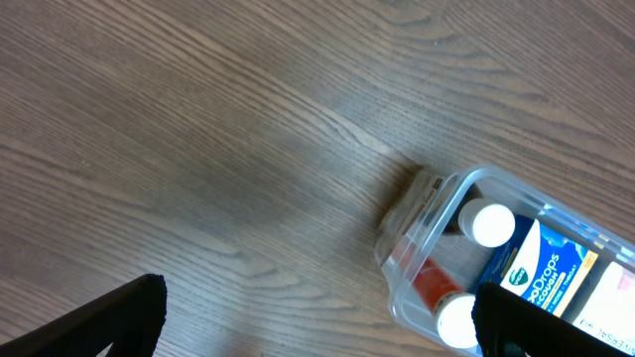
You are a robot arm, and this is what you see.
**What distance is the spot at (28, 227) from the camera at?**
~29.2 cm

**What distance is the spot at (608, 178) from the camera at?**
~34.2 cm

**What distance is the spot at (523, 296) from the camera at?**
~31.1 cm

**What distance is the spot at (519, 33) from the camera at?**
~30.8 cm

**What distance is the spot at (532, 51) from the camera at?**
~31.2 cm

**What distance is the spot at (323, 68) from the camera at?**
~29.5 cm

